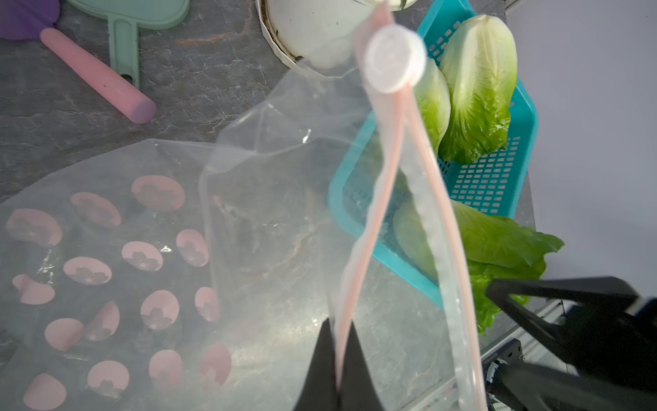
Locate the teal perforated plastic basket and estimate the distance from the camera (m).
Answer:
(498, 185), 0.367 m

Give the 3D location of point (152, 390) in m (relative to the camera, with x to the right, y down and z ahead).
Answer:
(-0.183, 0.179, 0.235)

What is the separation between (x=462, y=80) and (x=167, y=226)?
0.40 meters

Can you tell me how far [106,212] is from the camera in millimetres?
227

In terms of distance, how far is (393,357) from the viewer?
363 millimetres

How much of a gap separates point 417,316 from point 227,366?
0.29 m

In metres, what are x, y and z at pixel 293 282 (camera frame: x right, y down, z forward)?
(-0.050, 0.097, 0.299)

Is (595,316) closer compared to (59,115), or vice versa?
(595,316)

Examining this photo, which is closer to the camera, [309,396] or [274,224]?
[309,396]

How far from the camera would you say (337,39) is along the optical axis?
0.27m

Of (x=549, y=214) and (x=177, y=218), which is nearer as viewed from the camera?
(x=177, y=218)

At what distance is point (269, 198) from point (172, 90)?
6.02 inches

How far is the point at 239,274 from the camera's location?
10.73 inches

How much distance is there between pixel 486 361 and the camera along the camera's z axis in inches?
17.73

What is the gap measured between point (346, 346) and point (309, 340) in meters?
0.26

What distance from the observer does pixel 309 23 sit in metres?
0.25

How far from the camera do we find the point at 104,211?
0.741ft

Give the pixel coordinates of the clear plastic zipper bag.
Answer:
[277,220]

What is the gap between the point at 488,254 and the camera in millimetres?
229
